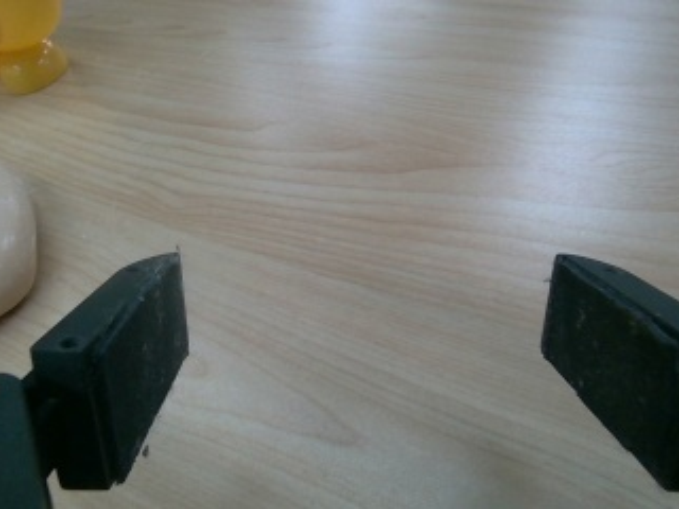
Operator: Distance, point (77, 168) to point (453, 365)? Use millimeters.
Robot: About 190 millimeters apart.
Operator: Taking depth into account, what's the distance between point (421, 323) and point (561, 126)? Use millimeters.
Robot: They're about 134 millimeters apart.
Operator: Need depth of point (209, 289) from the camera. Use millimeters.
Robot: 159 millimeters or so.
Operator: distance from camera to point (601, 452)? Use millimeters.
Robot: 117 millimeters or so.
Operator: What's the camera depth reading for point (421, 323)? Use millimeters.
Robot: Roughly 146 millimeters from the viewpoint.
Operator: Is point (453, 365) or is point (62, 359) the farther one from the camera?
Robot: Probably point (453, 365).
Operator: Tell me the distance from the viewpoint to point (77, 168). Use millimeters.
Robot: Roughly 214 millimeters.
